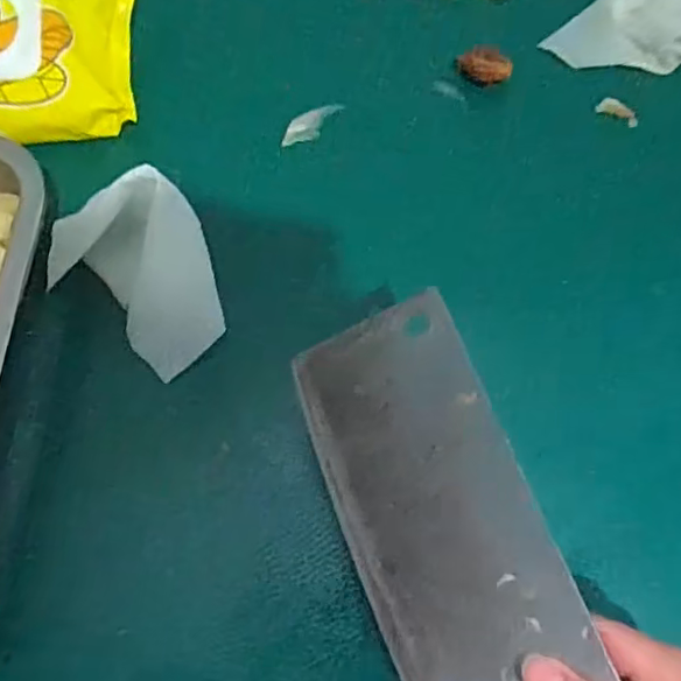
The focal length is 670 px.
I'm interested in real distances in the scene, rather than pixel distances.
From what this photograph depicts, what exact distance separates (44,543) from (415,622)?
189mm

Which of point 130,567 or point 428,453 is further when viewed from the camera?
point 130,567

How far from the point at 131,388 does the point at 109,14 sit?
226mm

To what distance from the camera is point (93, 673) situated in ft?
1.08

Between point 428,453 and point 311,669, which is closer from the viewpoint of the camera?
point 428,453

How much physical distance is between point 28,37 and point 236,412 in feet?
0.78

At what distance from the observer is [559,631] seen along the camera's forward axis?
26.3cm

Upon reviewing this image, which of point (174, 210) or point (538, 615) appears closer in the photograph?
point (538, 615)

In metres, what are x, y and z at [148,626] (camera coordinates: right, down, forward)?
(-0.095, 0.142, 0.335)

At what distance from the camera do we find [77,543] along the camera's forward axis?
34.1 centimetres

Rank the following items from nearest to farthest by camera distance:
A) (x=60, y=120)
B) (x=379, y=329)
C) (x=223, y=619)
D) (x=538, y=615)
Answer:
(x=538, y=615)
(x=379, y=329)
(x=223, y=619)
(x=60, y=120)

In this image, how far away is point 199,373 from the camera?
0.36 meters

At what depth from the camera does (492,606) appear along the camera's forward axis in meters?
0.28

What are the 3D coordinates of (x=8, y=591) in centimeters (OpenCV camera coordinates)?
(-16.2, 12.3, 33.0)

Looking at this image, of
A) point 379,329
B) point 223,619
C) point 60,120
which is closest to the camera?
point 379,329

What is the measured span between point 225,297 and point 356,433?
0.12 meters

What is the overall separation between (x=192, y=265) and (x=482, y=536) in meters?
0.20

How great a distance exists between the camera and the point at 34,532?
341 mm

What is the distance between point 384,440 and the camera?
29.5 centimetres

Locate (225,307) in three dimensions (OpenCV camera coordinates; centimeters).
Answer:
(-6.2, -1.8, 36.5)

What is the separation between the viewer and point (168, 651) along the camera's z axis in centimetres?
33.3

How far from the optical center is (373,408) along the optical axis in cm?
29.9

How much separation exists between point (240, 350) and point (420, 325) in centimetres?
10.9
